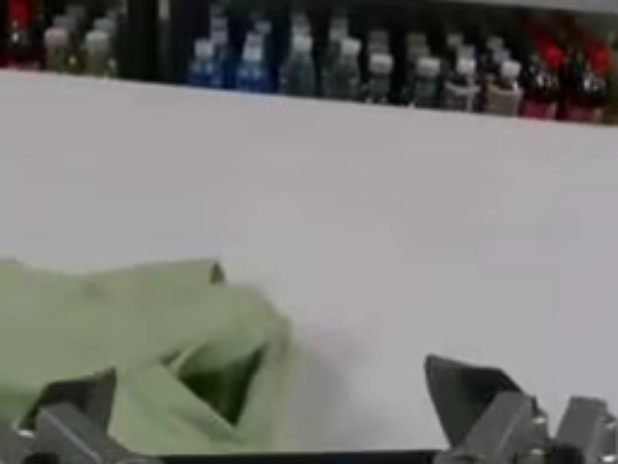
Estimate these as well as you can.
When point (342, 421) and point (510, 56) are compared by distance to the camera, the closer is point (342, 421).
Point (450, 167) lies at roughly 54.3 cm from the camera.
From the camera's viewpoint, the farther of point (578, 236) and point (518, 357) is point (578, 236).
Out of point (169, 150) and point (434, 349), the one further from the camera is point (169, 150).
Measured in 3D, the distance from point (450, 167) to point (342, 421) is 25.8 cm.
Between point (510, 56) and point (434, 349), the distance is 114.4 cm.
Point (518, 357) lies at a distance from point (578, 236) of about 13.0 cm.
